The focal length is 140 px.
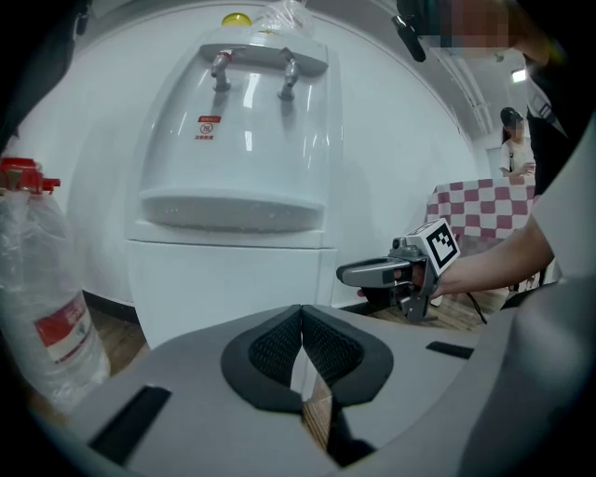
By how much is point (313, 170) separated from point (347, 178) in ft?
1.262

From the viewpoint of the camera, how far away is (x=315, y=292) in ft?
0.629

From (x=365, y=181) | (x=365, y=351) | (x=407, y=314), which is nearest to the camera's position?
(x=365, y=351)

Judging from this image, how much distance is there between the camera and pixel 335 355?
0.211 feet

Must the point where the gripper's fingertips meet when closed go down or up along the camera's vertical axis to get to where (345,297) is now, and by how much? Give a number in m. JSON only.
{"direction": "down", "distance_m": 0.205}

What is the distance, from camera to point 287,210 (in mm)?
143

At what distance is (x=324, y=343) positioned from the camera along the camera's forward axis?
0.241ft

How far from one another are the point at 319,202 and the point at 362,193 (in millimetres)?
444

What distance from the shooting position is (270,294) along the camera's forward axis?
17.1 cm

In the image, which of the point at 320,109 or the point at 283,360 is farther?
the point at 320,109

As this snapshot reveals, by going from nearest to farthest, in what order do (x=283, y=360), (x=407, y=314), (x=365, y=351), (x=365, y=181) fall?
(x=365, y=351) → (x=283, y=360) → (x=407, y=314) → (x=365, y=181)

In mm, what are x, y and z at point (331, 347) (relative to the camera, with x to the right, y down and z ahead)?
(19, 63, 68)

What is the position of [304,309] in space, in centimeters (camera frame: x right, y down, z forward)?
(0.4, 5.3, 9.7)

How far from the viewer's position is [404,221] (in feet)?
2.079

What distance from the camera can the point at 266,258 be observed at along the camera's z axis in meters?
0.164

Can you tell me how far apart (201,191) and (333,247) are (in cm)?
17.1

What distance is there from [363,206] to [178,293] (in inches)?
24.28

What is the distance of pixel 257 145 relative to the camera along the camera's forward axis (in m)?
0.174

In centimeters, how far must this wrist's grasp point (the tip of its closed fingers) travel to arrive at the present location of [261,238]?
8.8

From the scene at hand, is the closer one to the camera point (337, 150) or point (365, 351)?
point (365, 351)

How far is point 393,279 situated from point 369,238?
1.391 feet

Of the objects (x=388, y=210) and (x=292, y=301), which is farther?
(x=388, y=210)

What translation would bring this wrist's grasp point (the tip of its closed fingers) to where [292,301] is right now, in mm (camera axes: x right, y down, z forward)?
(-16, 33, 72)

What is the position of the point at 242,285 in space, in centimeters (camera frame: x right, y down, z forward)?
(-6.9, 5.8, 15.9)

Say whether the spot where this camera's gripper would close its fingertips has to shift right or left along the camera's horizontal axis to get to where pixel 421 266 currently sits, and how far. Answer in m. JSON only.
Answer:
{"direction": "right", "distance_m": 0.178}

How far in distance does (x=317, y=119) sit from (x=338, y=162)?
0.086 m

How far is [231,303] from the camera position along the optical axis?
157 millimetres
